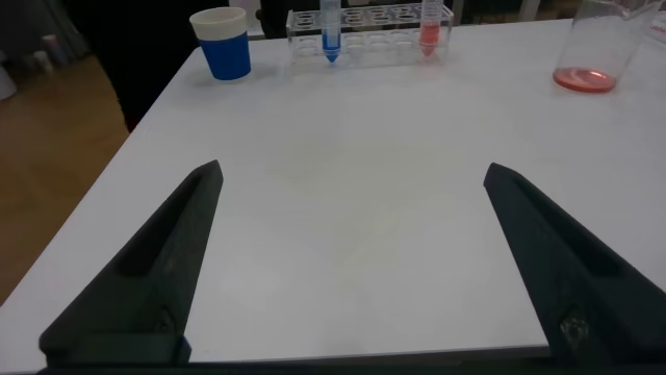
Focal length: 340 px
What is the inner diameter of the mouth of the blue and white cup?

0.063 meters

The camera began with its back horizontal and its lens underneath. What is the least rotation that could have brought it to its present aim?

47 deg

